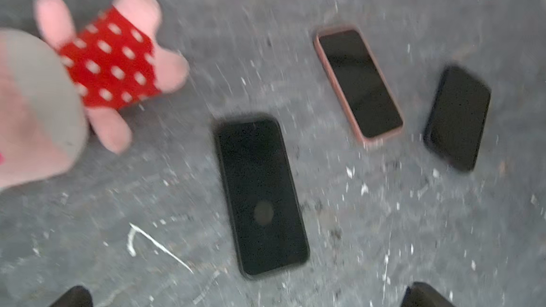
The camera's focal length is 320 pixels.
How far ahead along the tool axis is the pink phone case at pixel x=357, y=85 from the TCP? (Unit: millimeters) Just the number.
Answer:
316
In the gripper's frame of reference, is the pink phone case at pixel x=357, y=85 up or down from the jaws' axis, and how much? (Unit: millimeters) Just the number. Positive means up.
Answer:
-51
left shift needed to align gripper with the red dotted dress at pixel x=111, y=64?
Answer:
Yes
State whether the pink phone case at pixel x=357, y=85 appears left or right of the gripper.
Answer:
right
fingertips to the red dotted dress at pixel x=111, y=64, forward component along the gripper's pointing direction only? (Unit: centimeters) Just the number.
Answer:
20.1
